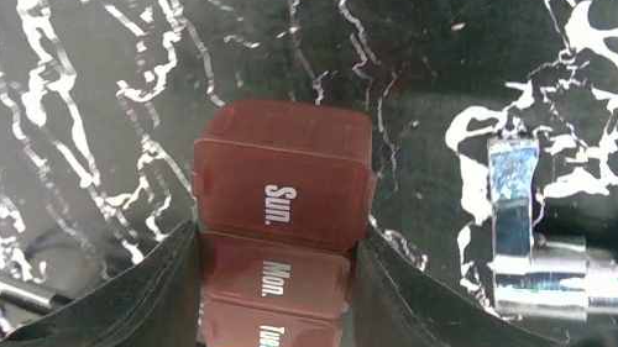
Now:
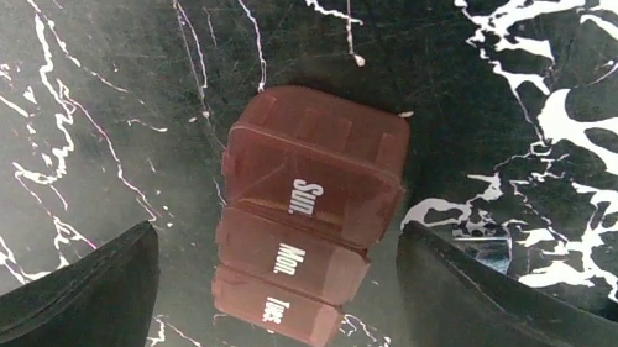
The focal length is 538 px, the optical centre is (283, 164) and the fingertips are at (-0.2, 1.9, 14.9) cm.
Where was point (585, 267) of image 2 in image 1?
[602, 174]
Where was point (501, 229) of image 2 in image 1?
[531, 136]
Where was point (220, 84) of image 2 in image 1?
[309, 1]
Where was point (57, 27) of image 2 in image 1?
out of view
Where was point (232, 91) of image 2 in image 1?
[318, 8]
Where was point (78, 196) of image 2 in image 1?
[169, 113]
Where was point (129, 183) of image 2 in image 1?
[216, 98]
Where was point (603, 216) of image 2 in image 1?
out of view
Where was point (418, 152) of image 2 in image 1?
[465, 62]
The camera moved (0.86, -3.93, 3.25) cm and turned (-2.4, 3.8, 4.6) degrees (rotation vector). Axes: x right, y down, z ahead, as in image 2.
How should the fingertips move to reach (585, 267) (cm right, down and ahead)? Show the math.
In image 1: (602, 174)
Lens distortion: small
Corrected for the turn = (602, 174) rotated by (2.4, -3.8, -4.6) degrees = (555, 128)
Parallax in y = 128 - 267 = -139 px
Pixels from centre = 128 - 164 = -36 px
Depth = (focal length * move down - pixels from centre * move ahead) / parallax = (538 * (-3.93) - (-36) * 3.25) / (-139) = (-2114.34 - (-117)) / (-139) = -1997.34 / (-139) = 14.4 cm
Right of the camera = (x - centre x) * depth / focal length = (585 - 283) * 14.4 / 538 = 8.1 cm
Down from the camera = (y - centre y) * depth / focal length = (267 - 164) * 14.4 / 538 = 2.8 cm
Offset = (right, down, depth) - fingertips = (8.1, 2.8, 14.4) - (-0.2, 1.9, 14.9) = (8.3, 0.9, -0.5) cm
Between the fingers? no
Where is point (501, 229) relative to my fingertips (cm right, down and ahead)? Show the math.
In image 1: (531, 136)
Lens distortion: small
Corrected for the turn = (531, 136) rotated by (2.4, -3.8, -4.6) degrees = (486, 96)
Parallax in y = 96 - 229 = -133 px
Pixels from centre = 96 - 164 = -68 px
Depth = (focal length * move down - pixels from centre * move ahead) / parallax = (538 * (-3.93) - (-68) * 3.25) / (-133) = (-2114.34 - (-221)) / (-133) = -1893.34 / (-133) = 14.2 cm
Right of the camera = (x - centre x) * depth / focal length = (501 - 283) * 14.2 / 538 = 5.8 cm
Down from the camera = (y - centre y) * depth / focal length = (229 - 164) * 14.2 / 538 = 1.7 cm
Offset = (right, down, depth) - fingertips = (5.8, 1.7, 14.2) - (-0.2, 1.9, 14.9) = (6.0, -0.2, -0.7) cm
Between the fingers? no
